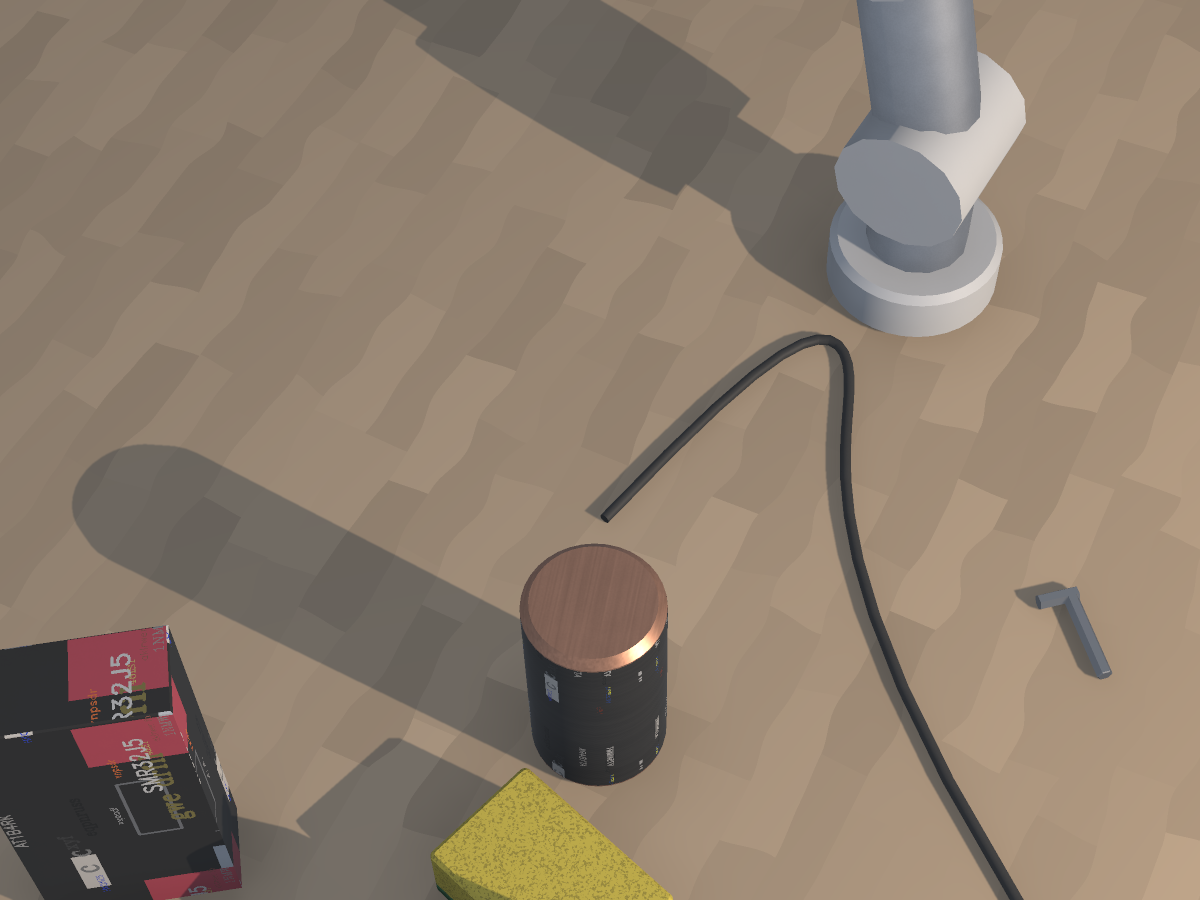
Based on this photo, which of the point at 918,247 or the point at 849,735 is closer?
the point at 849,735

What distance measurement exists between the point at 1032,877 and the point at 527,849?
23.8 cm

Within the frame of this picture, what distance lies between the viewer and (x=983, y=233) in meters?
1.17

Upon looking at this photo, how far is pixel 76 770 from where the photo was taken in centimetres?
87.5

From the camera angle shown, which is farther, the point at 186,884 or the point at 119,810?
the point at 186,884

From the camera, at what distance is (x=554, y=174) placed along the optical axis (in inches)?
49.04

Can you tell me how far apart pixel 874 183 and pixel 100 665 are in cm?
47.4

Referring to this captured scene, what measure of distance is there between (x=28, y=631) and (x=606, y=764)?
0.31 m

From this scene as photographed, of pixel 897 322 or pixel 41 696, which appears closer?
pixel 41 696

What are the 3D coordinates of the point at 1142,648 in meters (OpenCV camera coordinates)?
(0.271, 0.099, 1.056)

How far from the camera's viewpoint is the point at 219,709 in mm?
1047

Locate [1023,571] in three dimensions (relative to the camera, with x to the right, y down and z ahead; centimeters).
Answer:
(21.7, 6.2, 108.3)

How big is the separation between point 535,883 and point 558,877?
11mm

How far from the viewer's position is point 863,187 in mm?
1101

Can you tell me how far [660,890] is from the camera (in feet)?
3.11

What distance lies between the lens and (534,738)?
1020 millimetres

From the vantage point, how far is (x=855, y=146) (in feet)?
3.54

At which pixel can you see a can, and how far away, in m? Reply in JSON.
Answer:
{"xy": [596, 663], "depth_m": 0.921}
